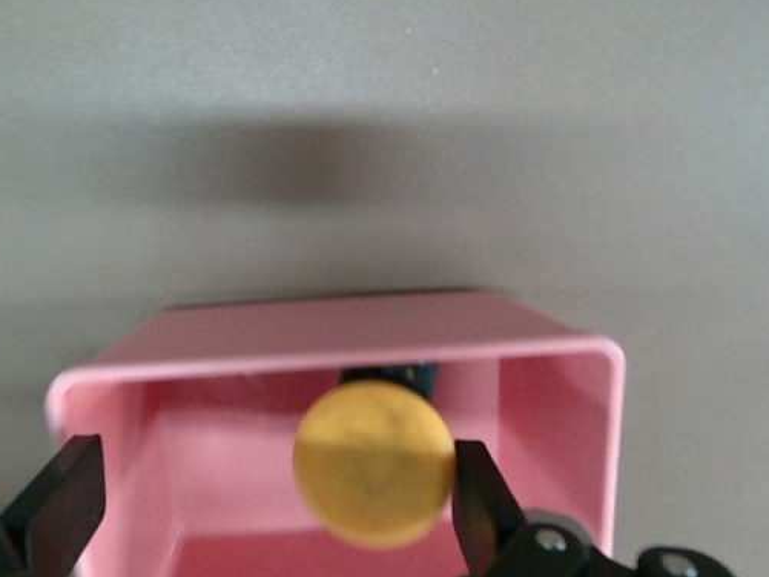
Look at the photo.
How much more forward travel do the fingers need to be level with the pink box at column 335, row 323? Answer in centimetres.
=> 2.4 centimeters from the fingertips.
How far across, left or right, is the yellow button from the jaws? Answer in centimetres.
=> Roughly 2.2 centimeters to the right.
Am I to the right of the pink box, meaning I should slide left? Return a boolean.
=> false
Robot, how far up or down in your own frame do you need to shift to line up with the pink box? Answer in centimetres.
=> Nudge it 3.1 centimeters up.
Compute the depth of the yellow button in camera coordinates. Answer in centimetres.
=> 13.8 centimeters from the camera.
